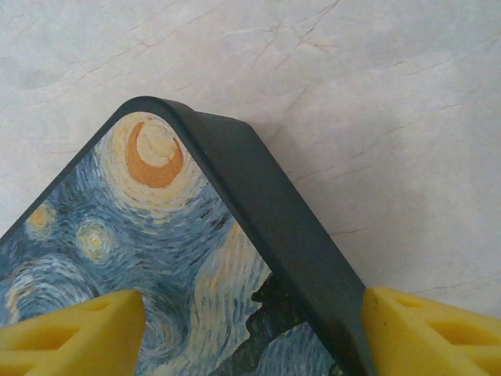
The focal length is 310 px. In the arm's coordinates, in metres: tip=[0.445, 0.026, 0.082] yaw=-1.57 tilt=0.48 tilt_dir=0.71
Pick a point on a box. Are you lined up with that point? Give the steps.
Box: at (266, 211)
Where the gripper would land: (251, 305)
Error right in the picture ≈ 0.002 m
Error up in the picture ≈ 0.027 m
Picture right, in the arm's axes = (cos(yaw), sin(yaw)) = (cos(-1.57), sin(-1.57)) = (0.001, -1.000)
Picture up, in the arm's axes = (-sin(yaw), cos(yaw)) = (1.000, 0.001)
Move = error right · picture right + error up · picture up = 0.002 · (0.001, -1.000) + 0.027 · (1.000, 0.001) = (0.027, -0.002) m
Target = tip + move = (0.445, 0.026) + (0.027, -0.002) = (0.472, 0.024) m
Distance to move = √(0.027² + (-0.002)²) = 0.027 m
Lined up (within 0.02 m)? 0.027 ≥ 0.02, so no
